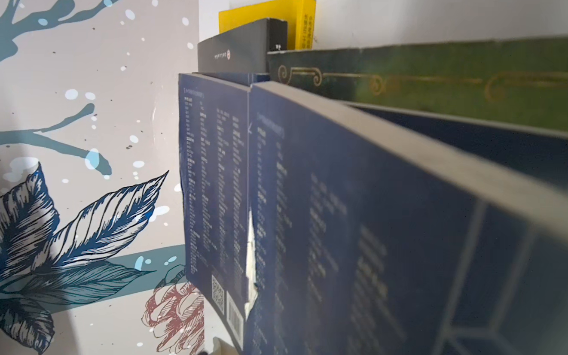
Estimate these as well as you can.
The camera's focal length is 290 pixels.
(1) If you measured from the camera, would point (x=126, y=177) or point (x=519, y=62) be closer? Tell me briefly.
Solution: Going with point (x=519, y=62).
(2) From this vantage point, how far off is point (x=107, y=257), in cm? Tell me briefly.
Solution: Somewhere near 51.6cm.
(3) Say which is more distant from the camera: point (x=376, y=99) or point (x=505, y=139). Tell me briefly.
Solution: Point (x=376, y=99) is farther.
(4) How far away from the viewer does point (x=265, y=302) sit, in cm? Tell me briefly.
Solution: Estimated at 14.1cm.
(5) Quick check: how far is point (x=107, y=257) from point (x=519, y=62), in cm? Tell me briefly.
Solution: It comes to 59.7cm.
